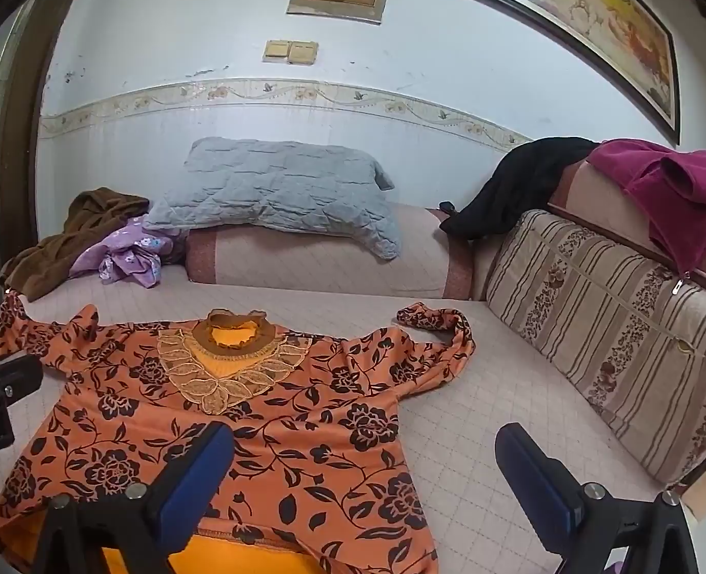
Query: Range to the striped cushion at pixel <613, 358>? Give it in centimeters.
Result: Maybe 44.4 cm.
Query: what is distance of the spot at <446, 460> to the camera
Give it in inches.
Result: I'd say 13.4 in.
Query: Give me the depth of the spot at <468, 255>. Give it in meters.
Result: Around 0.908 m.
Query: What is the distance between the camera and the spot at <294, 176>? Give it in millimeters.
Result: I'd say 754 mm.
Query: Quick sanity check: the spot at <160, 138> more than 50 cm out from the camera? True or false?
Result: true
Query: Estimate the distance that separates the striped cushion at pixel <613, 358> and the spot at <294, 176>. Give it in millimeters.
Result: I'd say 824 mm.
